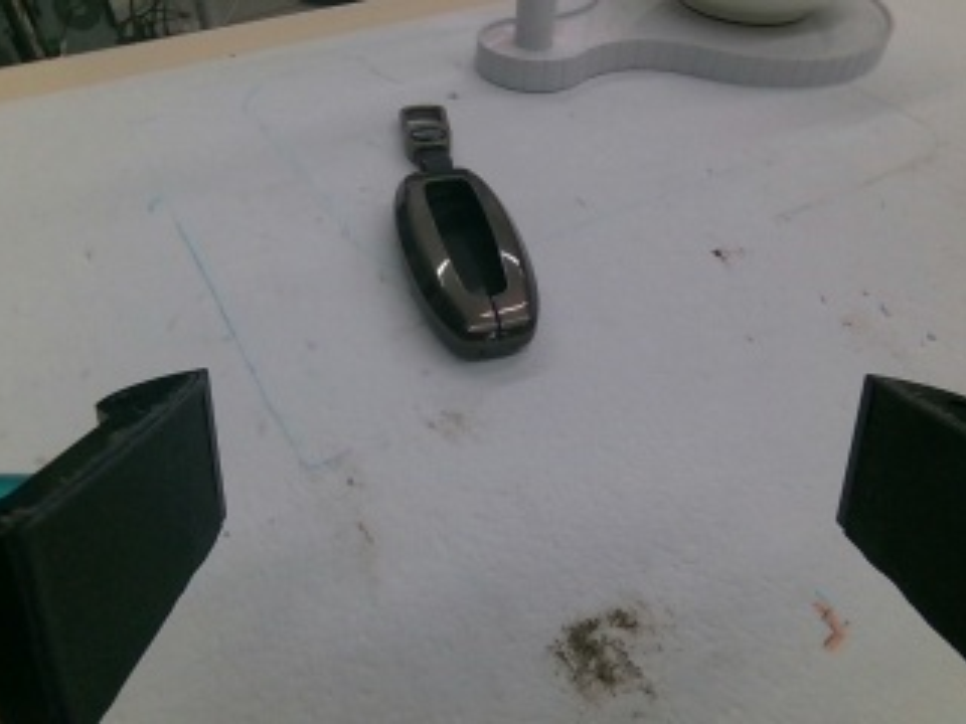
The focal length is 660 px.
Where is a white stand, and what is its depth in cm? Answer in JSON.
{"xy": [547, 52], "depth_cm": 32.7}
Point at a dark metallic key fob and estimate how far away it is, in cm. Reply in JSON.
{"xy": [463, 242], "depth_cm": 22.2}
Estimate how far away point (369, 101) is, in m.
0.318
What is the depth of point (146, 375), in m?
0.198
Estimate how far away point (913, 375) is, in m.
0.209
